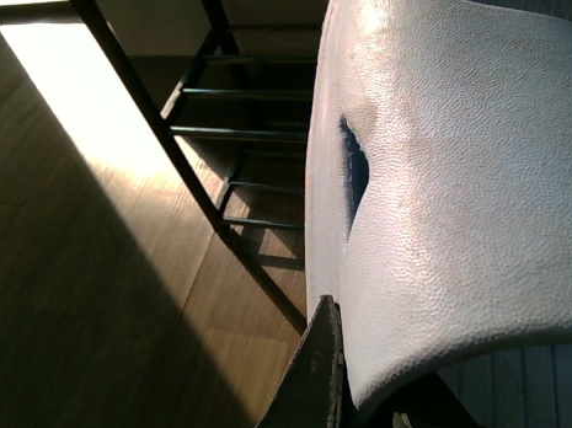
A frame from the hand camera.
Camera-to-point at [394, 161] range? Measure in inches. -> 3.0 in
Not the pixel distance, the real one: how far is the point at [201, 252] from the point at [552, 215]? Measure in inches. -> 30.9 in
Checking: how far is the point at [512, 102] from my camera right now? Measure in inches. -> 3.0 in
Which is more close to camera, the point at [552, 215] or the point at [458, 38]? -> The point at [552, 215]
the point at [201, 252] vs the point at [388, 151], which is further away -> The point at [201, 252]
